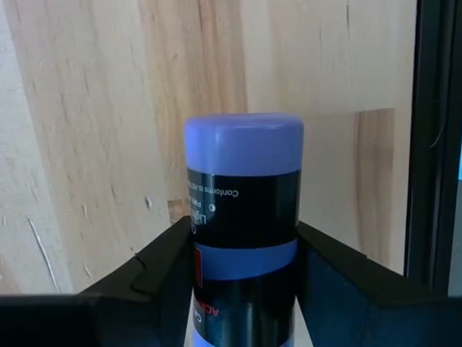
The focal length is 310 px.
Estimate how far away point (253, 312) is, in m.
0.08
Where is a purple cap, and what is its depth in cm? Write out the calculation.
Pixel: (244, 146)
Edge pixels: (185, 145), (302, 145)
Span in pixels = 302 - 185 = 117 px
Real span ~ 3.1 cm
Depth = focal length * real span / span in pixels = 310 * 3.1 / 117 = 8.2 cm
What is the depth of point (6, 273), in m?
0.12
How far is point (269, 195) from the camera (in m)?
0.08
